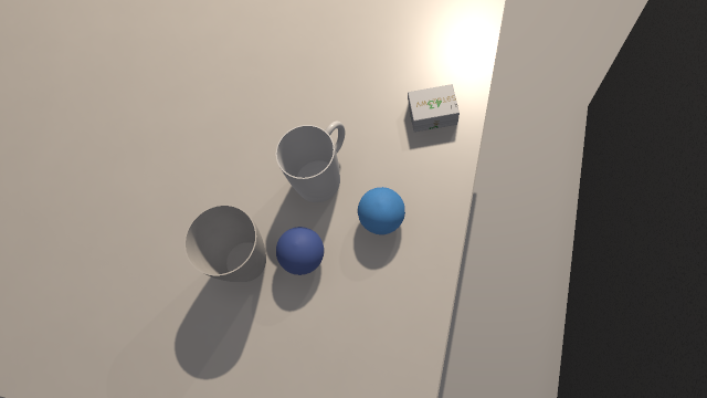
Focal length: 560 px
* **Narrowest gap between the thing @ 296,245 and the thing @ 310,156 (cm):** 4.7
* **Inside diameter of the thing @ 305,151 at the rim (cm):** 7.6
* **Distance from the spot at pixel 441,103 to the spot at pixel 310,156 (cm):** 21.0
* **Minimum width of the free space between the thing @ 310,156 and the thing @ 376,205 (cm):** 4.4
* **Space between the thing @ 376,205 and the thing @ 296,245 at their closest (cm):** 6.0
